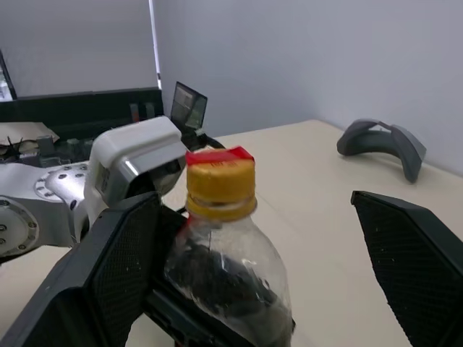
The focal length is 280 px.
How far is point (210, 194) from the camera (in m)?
0.101
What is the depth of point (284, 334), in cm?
12.1
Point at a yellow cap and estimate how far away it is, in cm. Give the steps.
Position in the image: (221, 187)
Edge pixels: (188, 191), (254, 188)
Size in pixels = sqrt((254 - 188)**2 + (191 - 188)**2) = 66 px
Physical size ~ 2.5 cm
Depth = focal length * physical size / size in pixels = 280 * 2.5 / 66 = 10.6 cm
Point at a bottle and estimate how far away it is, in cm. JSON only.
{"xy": [227, 282], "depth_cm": 11.0}
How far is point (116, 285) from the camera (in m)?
0.066
